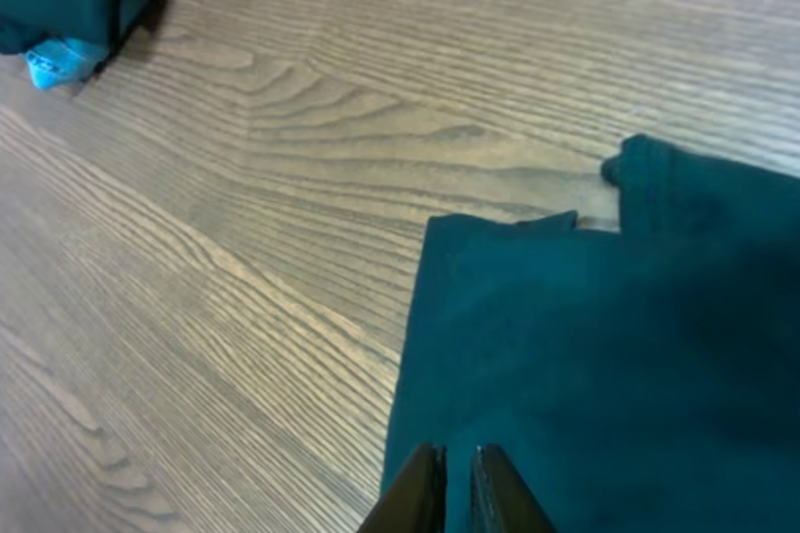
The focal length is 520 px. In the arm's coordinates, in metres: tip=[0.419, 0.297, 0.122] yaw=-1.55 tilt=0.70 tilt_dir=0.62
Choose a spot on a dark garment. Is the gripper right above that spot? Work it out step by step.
Dark garment: pixel (704, 362)
Going straight down, the gripper lands at: (586, 410)
Error right in the picture ≈ 0.042 m
Error up in the picture ≈ 0.018 m
Picture right, in the arm's axes = (cos(yaw), sin(yaw)) = (cos(-1.55), sin(-1.55)) = (0.021, -1.000)
Picture up, in the arm's axes = (-sin(yaw), cos(yaw)) = (1.000, 0.021)
Move = error right * picture right + error up * picture up = 0.042 * (0.021, -1.000) + 0.018 * (1.000, 0.021) = (0.019, -0.042) m
Target = tip + move = (0.419, 0.297) + (0.019, -0.042) = (0.438, 0.255) m
Distance to move = sqrt(0.019^2 + (-0.042)^2) = 0.046 m
Lined up (within 0.02 m)? 0.046 >= 0.02, so no
